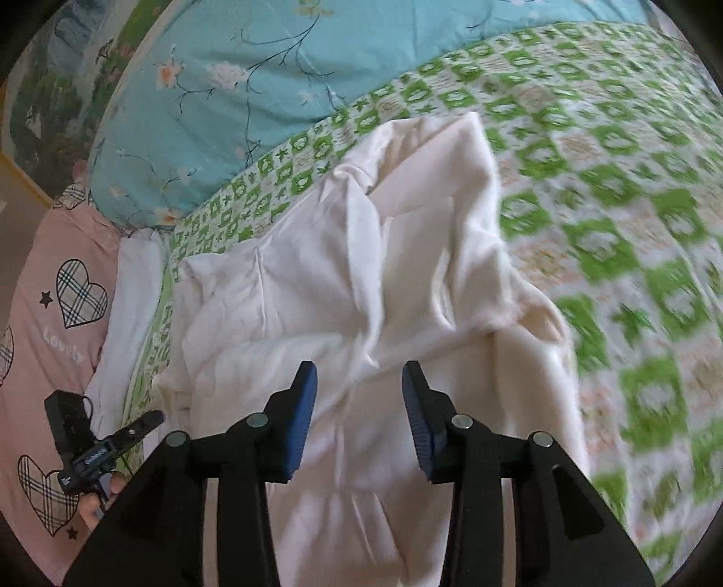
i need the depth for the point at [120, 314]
The camera is 57.8 cm from the point at [120, 314].
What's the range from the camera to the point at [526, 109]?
18.3 cm.
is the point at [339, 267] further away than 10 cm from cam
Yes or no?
yes
